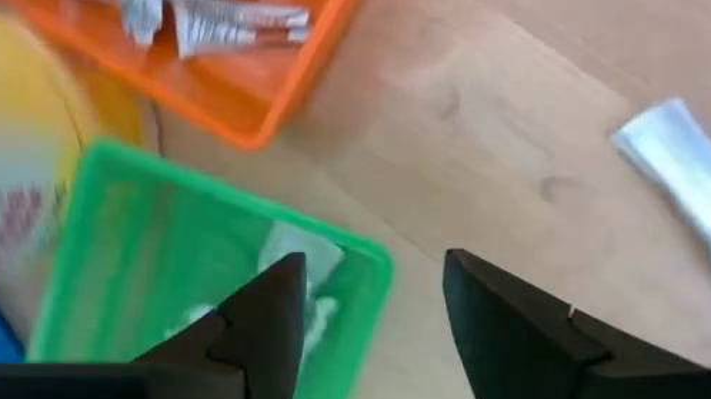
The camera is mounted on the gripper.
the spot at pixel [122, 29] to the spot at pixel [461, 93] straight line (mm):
149
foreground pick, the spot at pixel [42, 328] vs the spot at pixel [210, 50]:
spot at pixel [42, 328]
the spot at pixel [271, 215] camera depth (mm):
147
